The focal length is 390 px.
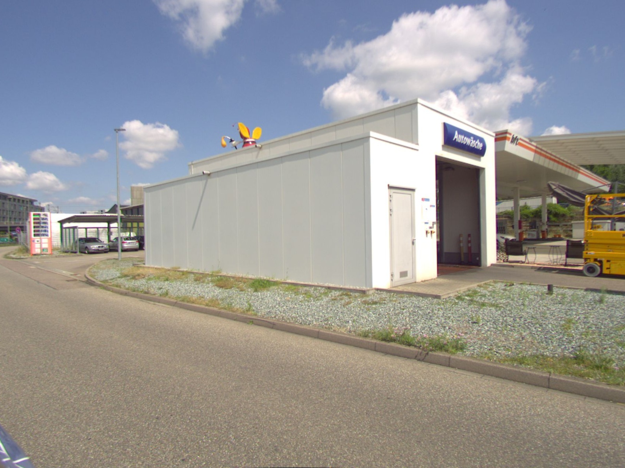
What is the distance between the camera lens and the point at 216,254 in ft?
40.1

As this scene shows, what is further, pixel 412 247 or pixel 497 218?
pixel 497 218

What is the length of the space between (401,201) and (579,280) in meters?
5.35

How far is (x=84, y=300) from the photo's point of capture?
9.91 m

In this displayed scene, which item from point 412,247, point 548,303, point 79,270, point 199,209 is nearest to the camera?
point 548,303

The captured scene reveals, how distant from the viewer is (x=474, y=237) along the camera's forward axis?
14.1 metres

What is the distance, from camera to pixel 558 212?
47471 millimetres

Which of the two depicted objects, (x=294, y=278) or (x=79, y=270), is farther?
(x=79, y=270)

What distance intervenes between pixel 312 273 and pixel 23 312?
248 inches

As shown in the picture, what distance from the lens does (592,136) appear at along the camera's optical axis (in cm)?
1840

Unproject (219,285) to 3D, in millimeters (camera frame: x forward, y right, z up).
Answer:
(10209, -2468, -1323)

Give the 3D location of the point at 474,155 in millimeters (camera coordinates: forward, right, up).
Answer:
(12166, 4952, 2368)

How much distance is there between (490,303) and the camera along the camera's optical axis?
7.10 metres

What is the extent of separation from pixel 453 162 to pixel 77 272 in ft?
56.1

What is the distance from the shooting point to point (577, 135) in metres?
18.8

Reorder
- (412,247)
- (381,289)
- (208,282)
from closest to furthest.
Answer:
(381,289), (412,247), (208,282)

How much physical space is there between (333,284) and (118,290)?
640cm

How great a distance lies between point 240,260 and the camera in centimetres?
1137

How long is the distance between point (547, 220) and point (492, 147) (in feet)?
101

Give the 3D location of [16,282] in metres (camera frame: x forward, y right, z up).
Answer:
(14.12, -11.04, -1.76)

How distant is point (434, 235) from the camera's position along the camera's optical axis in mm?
10218

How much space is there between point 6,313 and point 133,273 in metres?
6.44

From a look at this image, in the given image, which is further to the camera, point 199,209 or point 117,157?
point 117,157
